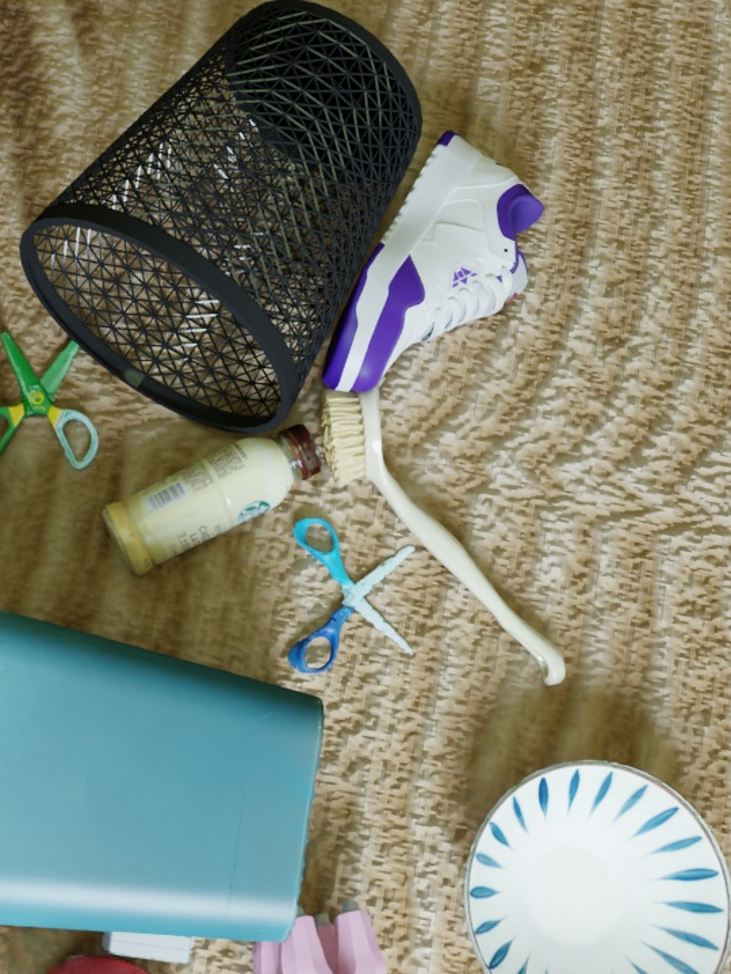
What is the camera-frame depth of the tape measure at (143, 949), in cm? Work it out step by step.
Edge pixels: (103, 943), (192, 951)
Physical size parallel to the image plane: about 6.0 cm
Size in pixels = sqrt((192 - 103)^2 + (951 - 943)^2) = 89 px
Focal length: about 1240 px
Distance = focal length * physical size / size in pixels = 1240 * 6.0 / 89 = 83.6 cm
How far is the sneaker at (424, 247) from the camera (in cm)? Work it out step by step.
Edge pixels: (475, 147), (332, 390)
Physical size parallel to the image plane: about 21.1 cm
Size in pixels = sqrt((475 - 332)^2 + (390 - 147)^2) = 282 px
Distance = focal length * physical size / size in pixels = 1240 * 21.1 / 282 = 92.8 cm
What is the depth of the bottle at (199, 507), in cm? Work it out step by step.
Edge pixels: (116, 544), (316, 443)
Physical size parallel to the image plane: about 16.3 cm
Size in pixels = sqrt((316 - 116)^2 + (544 - 443)^2) = 224 px
Distance = focal length * physical size / size in pixels = 1240 * 16.3 / 224 = 90.2 cm
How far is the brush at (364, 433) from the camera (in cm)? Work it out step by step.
Edge pixels: (344, 392), (551, 685)
Physical size parallel to the image plane: about 26.3 cm
Size in pixels = sqrt((551 - 344)^2 + (685 - 392)^2) = 359 px
Distance = focal length * physical size / size in pixels = 1240 * 26.3 / 359 = 90.8 cm
